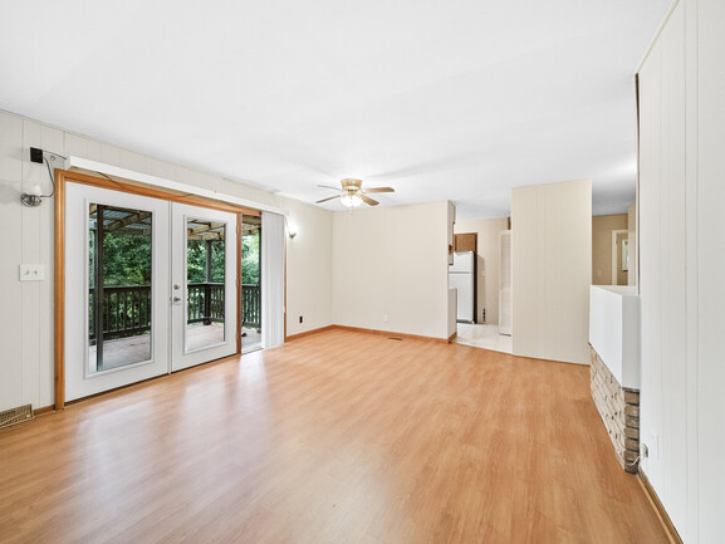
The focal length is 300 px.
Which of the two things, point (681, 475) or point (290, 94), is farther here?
point (290, 94)

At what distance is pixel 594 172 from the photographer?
3982 millimetres

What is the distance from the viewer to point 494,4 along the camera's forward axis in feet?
4.85

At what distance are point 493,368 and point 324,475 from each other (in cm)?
299

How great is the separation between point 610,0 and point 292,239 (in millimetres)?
4715

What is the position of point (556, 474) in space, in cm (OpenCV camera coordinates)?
(123, 129, 196)

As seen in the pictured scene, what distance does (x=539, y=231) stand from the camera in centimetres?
451

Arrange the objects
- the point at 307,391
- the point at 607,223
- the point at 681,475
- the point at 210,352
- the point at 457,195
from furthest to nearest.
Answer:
1. the point at 607,223
2. the point at 457,195
3. the point at 210,352
4. the point at 307,391
5. the point at 681,475

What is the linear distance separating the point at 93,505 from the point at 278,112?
112 inches

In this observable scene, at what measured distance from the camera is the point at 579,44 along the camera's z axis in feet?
5.83

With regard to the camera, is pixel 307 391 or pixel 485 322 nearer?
pixel 307 391

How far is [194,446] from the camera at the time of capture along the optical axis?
6.99 ft

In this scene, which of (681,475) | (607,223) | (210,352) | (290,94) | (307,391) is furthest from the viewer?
(607,223)

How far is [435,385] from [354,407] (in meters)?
1.10

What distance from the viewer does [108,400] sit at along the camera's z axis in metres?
2.82

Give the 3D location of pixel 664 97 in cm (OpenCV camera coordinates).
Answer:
(159, -93, 166)

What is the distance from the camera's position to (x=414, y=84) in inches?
82.6

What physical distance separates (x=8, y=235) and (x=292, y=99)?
104 inches

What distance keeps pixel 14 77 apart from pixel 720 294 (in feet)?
13.2

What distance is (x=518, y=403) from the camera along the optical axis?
3014 mm

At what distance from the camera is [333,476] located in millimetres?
1856

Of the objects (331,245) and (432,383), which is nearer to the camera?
(432,383)

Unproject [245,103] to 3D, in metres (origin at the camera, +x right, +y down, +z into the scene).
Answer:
(-0.93, -1.33, 2.29)
